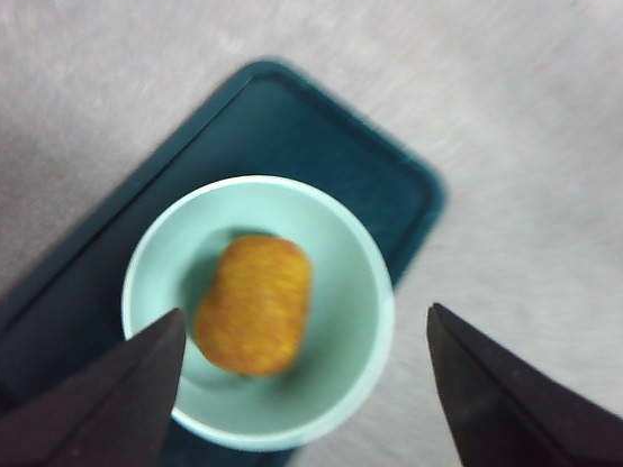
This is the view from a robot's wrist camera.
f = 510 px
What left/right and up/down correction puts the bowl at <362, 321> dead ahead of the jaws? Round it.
3 cm right, 8 cm down
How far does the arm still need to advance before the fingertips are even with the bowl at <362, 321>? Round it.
11 cm
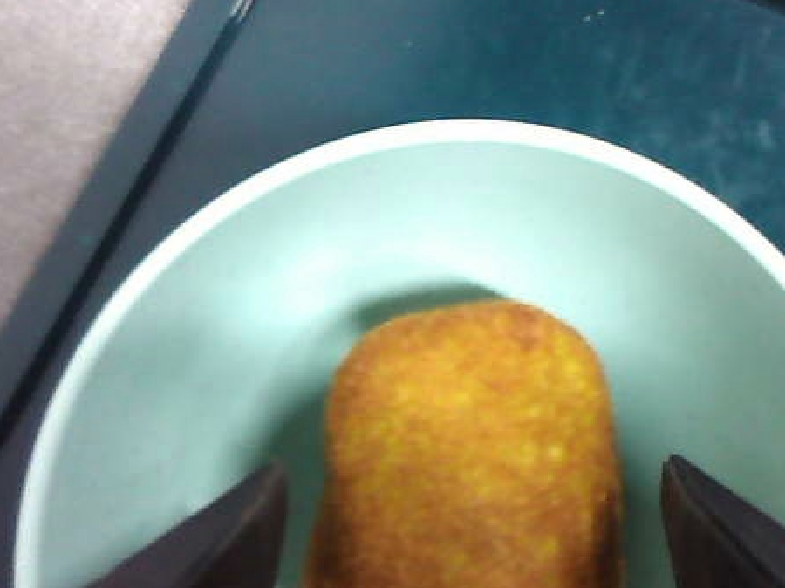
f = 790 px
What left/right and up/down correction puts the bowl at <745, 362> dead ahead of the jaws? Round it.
4 cm right, 2 cm up
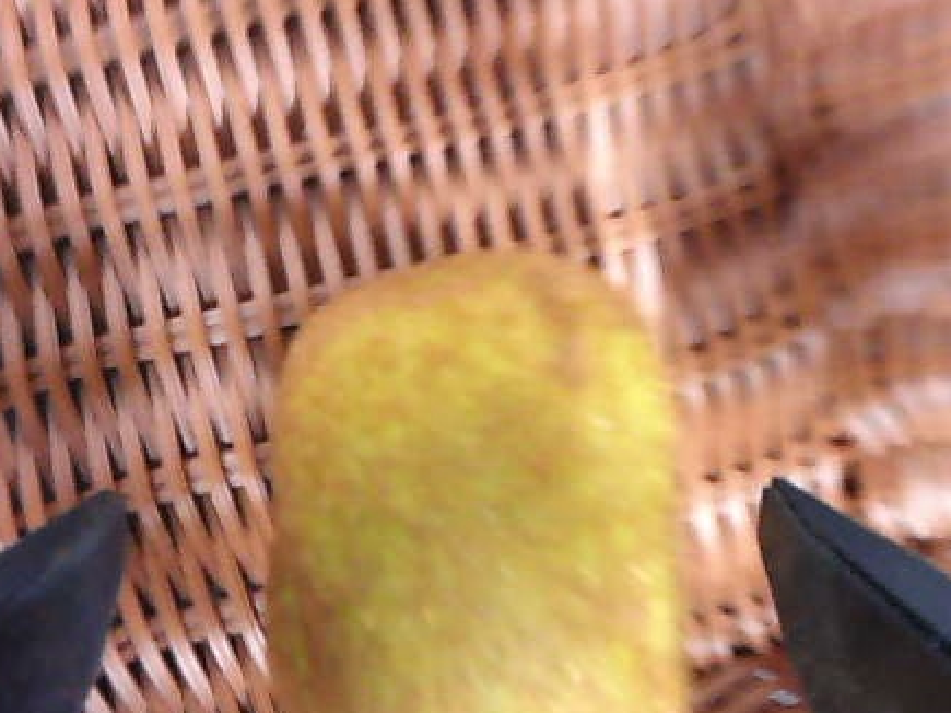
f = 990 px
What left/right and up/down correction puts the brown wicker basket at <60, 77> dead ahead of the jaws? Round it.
6 cm left, 5 cm up
